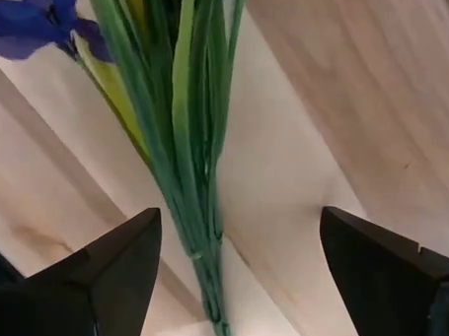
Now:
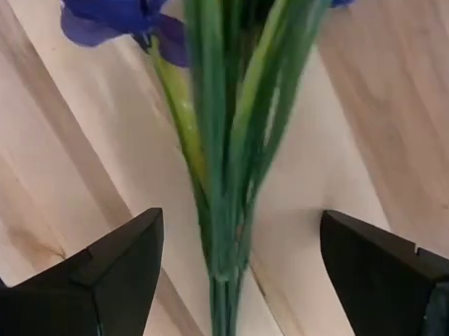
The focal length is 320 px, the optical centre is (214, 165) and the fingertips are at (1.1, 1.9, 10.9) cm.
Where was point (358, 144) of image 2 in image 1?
[314, 119]
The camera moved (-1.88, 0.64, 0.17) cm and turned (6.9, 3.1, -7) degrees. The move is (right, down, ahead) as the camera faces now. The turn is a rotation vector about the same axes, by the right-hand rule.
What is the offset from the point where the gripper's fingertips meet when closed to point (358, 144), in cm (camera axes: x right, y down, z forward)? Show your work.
Same point in image 1: (314, 119)
Lens distortion: small
With the camera's turn undone = (314, 119) rotated by (-6.9, -3.1, 7) degrees = (297, 169)
Disparity in x = 297 - 358 = -61 px
Pixels from centre = 297 - 214 = 83 px
Depth = (focal length × move right - pixels from centre × move ahead) / disparity = (320 × (-1.88) - 83 × 0.17) / (-61) = (-601.6 - 14.11) / (-61) = -615.71 / (-61) = 10.1 cm
Right of the camera = (x - centre x) × depth / focal length = (358 - 214) × 10.1 / 320 = 4.5 cm
Down from the camera = (y - centre y) × depth / focal length = (144 - 165) × 10.1 / 320 = -0.7 cm
From the fingertips = (right, down, depth) - fingertips = (4.5, -0.7, 10.1) - (1.1, 1.9, 10.9) = (3.4, -2.6, -0.8) cm
If I closed now, would that point be between the fingertips? no
